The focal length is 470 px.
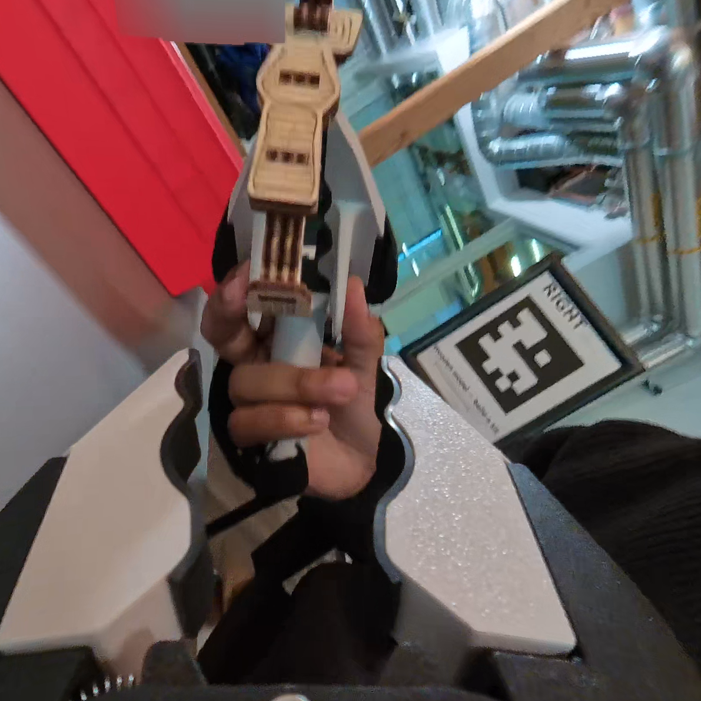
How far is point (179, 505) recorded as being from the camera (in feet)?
0.250

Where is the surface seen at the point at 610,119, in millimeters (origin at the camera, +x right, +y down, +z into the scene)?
(1353, -1193, 2875)

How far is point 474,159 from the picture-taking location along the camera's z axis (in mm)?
4397

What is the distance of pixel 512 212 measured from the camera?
4.302 meters

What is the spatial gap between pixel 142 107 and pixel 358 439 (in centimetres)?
26.4

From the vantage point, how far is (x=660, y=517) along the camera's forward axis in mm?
295

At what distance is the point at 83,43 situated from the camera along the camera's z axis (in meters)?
0.303

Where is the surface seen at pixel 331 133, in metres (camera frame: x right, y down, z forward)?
(-0.008, -0.066, 0.158)

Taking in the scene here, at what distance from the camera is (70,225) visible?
285mm

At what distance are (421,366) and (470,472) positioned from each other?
0.788 meters

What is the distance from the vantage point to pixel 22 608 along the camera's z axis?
0.186 ft

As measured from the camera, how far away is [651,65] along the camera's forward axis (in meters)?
2.334

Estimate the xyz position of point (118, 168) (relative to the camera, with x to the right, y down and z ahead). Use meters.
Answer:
(-0.169, -0.128, 0.339)

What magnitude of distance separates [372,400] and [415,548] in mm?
183

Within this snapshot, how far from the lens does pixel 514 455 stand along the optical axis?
0.430 metres
